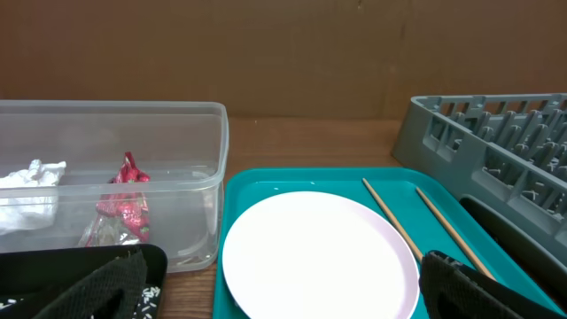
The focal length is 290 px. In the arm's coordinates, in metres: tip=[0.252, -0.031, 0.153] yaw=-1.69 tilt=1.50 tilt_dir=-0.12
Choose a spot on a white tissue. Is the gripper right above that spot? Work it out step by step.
White tissue: at (27, 212)
Where the gripper would land: below the image
Gap right in the image ≈ -0.188 m
Gap up in the image ≈ 0.100 m
Image right, in the arm's axes = (cos(yaw), sin(yaw)) = (cos(-1.69), sin(-1.69)) = (-0.119, -0.993)
Image up, in the arm's axes = (-sin(yaw), cos(yaw)) = (0.993, -0.119)
Move = gap right · image right + gap up · image up = -0.188 · (-0.119, -0.993) + 0.100 · (0.993, -0.119) = (0.122, 0.175) m
Goal = tip + move = (0.252, -0.031) + (0.122, 0.175) = (0.374, 0.144) m
Length of the move = √(0.122² + 0.175²) = 0.213 m
Lined up (within 0.02 m)? 0.213 ≥ 0.02, so no
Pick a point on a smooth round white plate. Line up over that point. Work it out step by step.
Smooth round white plate: at (320, 261)
Where the gripper would land: below the image
Gap right in the image ≈ 0.050 m
Gap up in the image ≈ 0.135 m
Image right, in the arm's axes = (cos(yaw), sin(yaw)) = (cos(-1.69), sin(-1.69)) = (-0.119, -0.993)
Image up, in the arm's axes = (-sin(yaw), cos(yaw)) = (0.993, -0.119)
Move = gap right · image right + gap up · image up = 0.050 · (-0.119, -0.993) + 0.135 · (0.993, -0.119) = (0.128, -0.066) m
Goal = tip + move = (0.252, -0.031) + (0.128, -0.066) = (0.380, -0.097) m
Length of the move = √(0.128² + (-0.066)²) = 0.144 m
Lined up already (within 0.02 m)? 0.144 ≥ 0.02, so no
